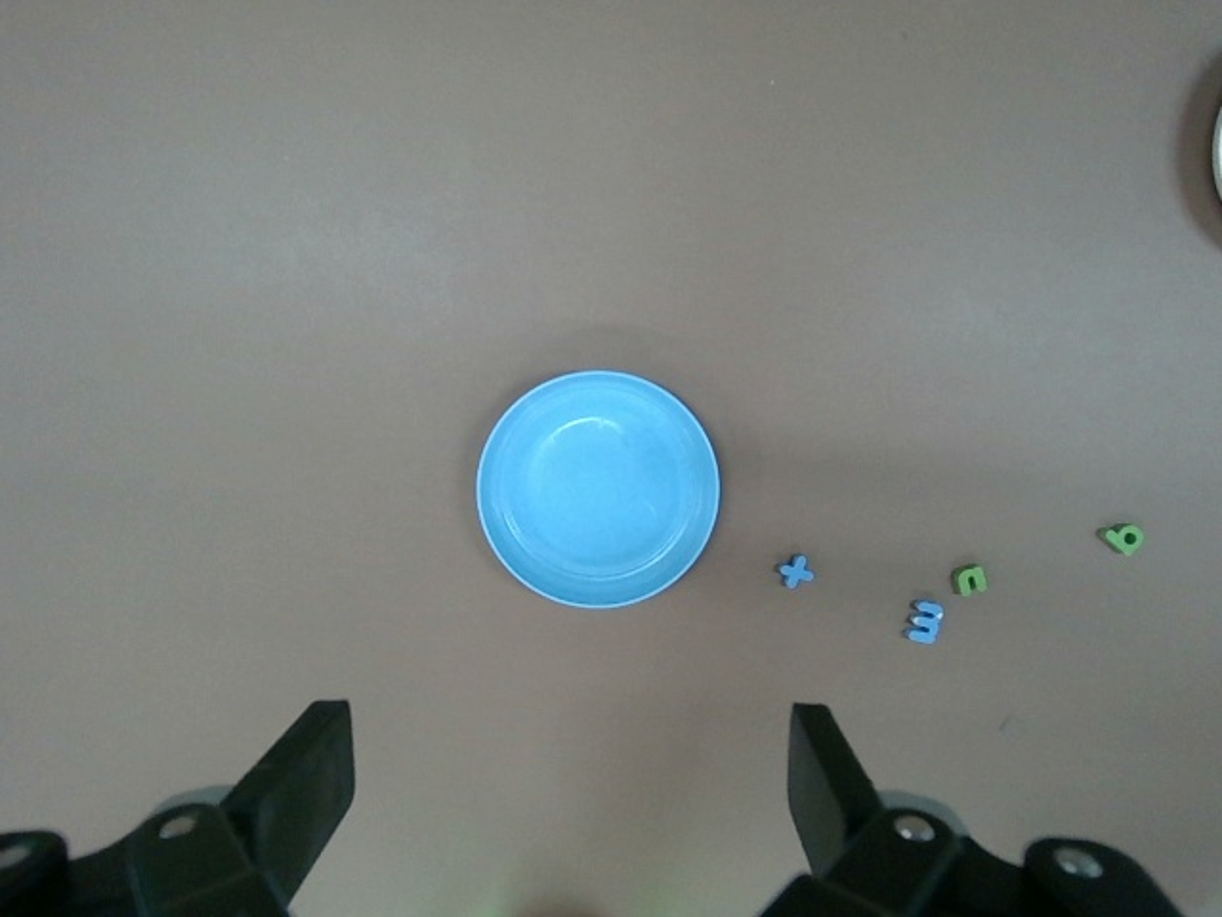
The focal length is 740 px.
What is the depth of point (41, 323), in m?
0.601
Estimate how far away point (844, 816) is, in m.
0.114
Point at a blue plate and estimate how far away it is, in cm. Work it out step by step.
Pixel: (596, 482)
Edges: (478, 489), (718, 489)
Size in pixels = 718 - 478 = 240 px
Physical size ≈ 19.9 cm
Distance = focal length * physical size / size in pixels = 740 * 19.9 / 240 = 61.4 cm
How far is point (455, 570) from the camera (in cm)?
64.4
